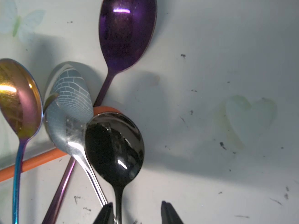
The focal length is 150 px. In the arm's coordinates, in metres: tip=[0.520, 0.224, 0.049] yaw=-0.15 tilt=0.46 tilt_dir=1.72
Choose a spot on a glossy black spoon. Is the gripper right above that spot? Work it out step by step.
Glossy black spoon: pixel (113, 146)
Where the gripper would land: (137, 184)
Offset right in the image ≈ -0.012 m
Offset up in the image ≈ 0.036 m
Image right, in the arm's axes = (cos(yaw), sin(yaw)) = (cos(-0.15), sin(-0.15)) = (0.989, -0.149)
Image up, in the arm's axes = (-sin(yaw), cos(yaw)) = (0.149, 0.989)
Move = offset right × image right + offset up × image up = -0.012 × (0.989, -0.149) + 0.036 × (0.149, 0.989) = (-0.007, 0.037) m
Target = tip + move = (0.520, 0.224) + (-0.007, 0.037) = (0.513, 0.261) m
Length of the move = √((-0.007)² + 0.037²) = 0.038 m
Lined up (within 0.02 m)? 0.038 ≥ 0.02, so no
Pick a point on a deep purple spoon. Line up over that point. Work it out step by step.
Deep purple spoon: pixel (127, 24)
Where the gripper would land: (137, 184)
Offset right in the image ≈ -0.007 m
Offset up in the image ≈ 0.110 m
Image right, in the arm's axes = (cos(yaw), sin(yaw)) = (cos(-0.15), sin(-0.15)) = (0.989, -0.149)
Image up, in the arm's axes = (-sin(yaw), cos(yaw)) = (0.149, 0.989)
Move = offset right × image right + offset up × image up = -0.007 × (0.989, -0.149) + 0.110 × (0.149, 0.989) = (0.009, 0.110) m
Target = tip + move = (0.520, 0.224) + (0.009, 0.110) = (0.529, 0.334) m
Length of the move = √(0.009² + 0.110²) = 0.110 m
Lined up before the move (within 0.02 m)? 0.110 ≥ 0.02, so no
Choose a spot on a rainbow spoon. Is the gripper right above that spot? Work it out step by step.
Rainbow spoon: pixel (16, 99)
Where the gripper would land: (137, 184)
Offset right in the image ≈ -0.086 m
Offset up in the image ≈ 0.063 m
Image right, in the arm's axes = (cos(yaw), sin(yaw)) = (cos(-0.15), sin(-0.15)) = (0.989, -0.149)
Image up, in the arm's axes = (-sin(yaw), cos(yaw)) = (0.149, 0.989)
Move = offset right × image right + offset up × image up = -0.086 × (0.989, -0.149) + 0.063 × (0.149, 0.989) = (-0.076, 0.075) m
Target = tip + move = (0.520, 0.224) + (-0.076, 0.075) = (0.444, 0.299) m
Length of the move = √((-0.076)² + 0.075²) = 0.107 m
Lined up (within 0.02 m)? 0.107 ≥ 0.02, so no
